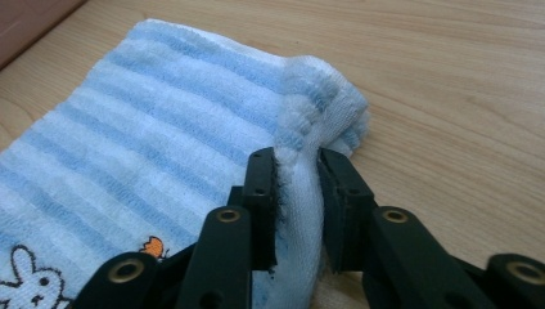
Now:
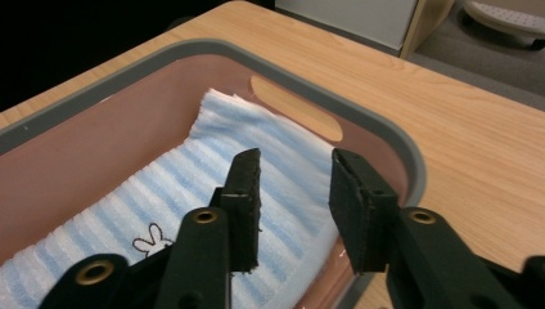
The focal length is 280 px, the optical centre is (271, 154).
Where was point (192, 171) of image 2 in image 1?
out of view
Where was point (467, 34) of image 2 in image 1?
out of view
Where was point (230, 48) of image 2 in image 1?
out of view
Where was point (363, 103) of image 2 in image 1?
out of view
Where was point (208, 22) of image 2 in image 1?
out of view
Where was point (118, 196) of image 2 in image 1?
out of view
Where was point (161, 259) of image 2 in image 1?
on the gripper
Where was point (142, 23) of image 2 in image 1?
out of view
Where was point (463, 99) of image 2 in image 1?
out of view
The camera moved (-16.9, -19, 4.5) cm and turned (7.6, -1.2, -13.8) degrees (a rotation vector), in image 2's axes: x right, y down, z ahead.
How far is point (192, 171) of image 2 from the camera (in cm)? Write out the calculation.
Match in image 1: out of view, so can't triangulate
Depth: about 21.3 cm
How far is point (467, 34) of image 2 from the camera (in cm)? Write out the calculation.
Match in image 1: out of view, so can't triangulate
Depth: about 141.8 cm
